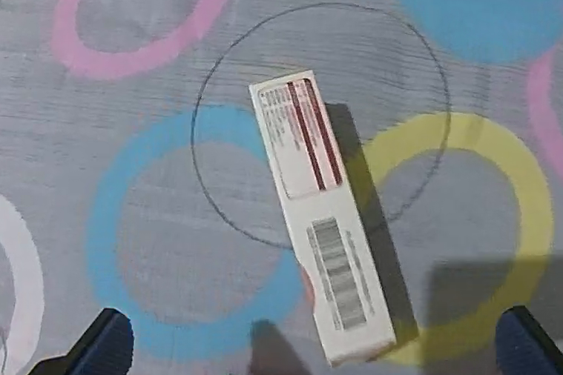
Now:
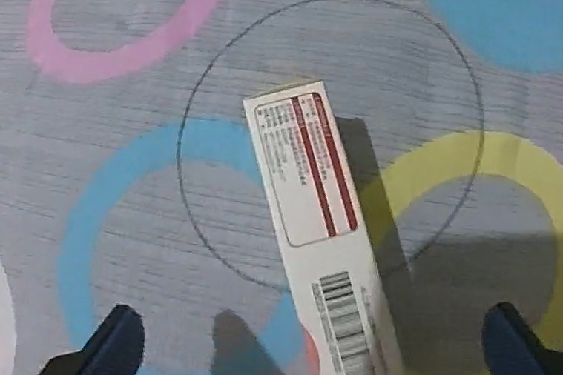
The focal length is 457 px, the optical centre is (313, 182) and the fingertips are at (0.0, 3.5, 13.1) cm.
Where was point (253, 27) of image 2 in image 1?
[253, 30]
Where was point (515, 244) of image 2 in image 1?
[481, 207]
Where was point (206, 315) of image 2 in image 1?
[218, 272]
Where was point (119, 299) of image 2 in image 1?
[138, 264]
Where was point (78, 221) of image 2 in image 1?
[104, 195]
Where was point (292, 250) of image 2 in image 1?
[290, 203]
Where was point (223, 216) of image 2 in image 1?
[232, 187]
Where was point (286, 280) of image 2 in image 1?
[288, 237]
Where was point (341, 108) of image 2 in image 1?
[329, 95]
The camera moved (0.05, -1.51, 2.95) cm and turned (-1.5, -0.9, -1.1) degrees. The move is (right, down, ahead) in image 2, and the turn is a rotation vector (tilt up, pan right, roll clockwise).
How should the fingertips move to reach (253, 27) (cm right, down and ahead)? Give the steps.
In image 1: (253, 30)
Lens distortion: too large to triangulate
Depth by eye ~ 16.4 cm
Right of the camera ~ -2.3 cm
Down from the camera ~ -5.8 cm
Offset = (right, down, depth) - fingertips = (-2.3, -5.8, 16.4) - (0.0, 3.5, 13.1) = (-2.3, -9.3, 3.3) cm
Would closing now pinch that exact spot? no
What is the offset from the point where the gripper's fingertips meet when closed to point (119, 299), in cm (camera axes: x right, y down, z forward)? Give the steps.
In image 1: (138, 264)
Lens distortion: too large to triangulate
Depth by eye ~ 14.8 cm
Right of the camera ~ -6.9 cm
Down from the camera ~ 4.2 cm
Offset = (right, down, depth) - fingertips = (-6.9, 4.2, 14.8) - (0.0, 3.5, 13.1) = (-6.9, 0.7, 1.7) cm
Would closing now pinch that exact spot? no
